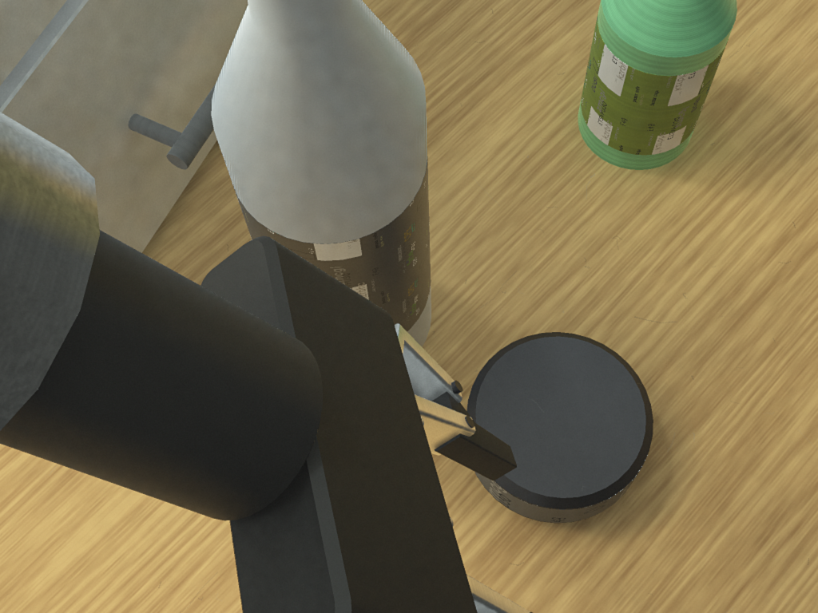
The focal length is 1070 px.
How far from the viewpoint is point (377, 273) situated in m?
0.43

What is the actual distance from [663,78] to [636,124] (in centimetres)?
4.0

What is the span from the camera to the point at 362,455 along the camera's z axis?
0.892 feet

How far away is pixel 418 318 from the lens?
500mm

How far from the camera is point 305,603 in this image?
236 mm

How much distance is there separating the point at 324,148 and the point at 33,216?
17.1cm

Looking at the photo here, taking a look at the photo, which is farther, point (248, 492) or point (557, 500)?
point (557, 500)

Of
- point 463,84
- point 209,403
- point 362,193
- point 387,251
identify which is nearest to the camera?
point 209,403

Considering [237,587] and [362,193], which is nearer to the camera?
[362,193]

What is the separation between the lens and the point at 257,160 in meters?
0.36

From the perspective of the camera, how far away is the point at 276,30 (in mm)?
320

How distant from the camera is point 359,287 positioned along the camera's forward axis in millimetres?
432

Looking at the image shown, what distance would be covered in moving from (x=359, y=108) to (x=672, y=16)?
0.657 ft

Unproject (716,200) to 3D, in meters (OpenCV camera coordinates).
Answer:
(0.164, -0.056, 0.568)

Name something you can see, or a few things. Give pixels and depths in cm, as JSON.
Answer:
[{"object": "can", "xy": [563, 425], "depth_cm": 48.3}]

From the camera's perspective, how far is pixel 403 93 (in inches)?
14.19

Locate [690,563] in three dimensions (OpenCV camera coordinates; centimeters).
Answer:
(12.9, 11.8, 49.0)

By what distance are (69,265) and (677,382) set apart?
38.9cm
